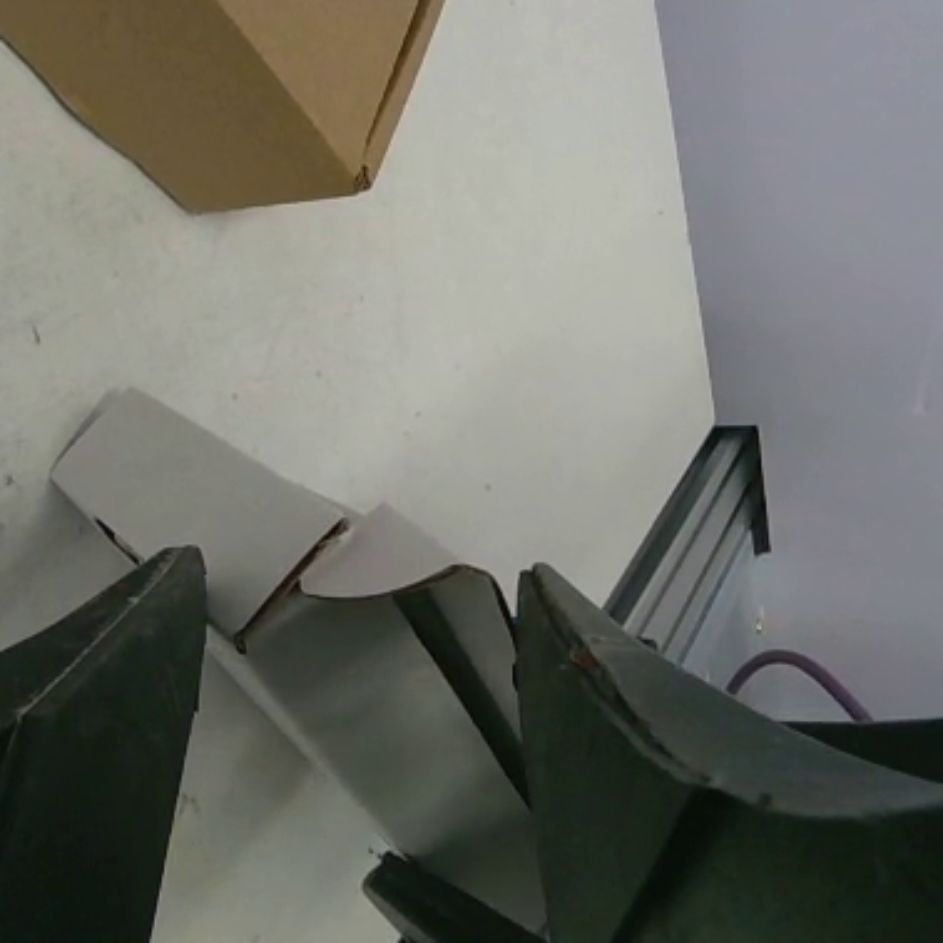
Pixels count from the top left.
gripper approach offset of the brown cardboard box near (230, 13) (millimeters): 85
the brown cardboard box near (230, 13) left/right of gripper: left
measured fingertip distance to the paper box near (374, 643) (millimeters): 13
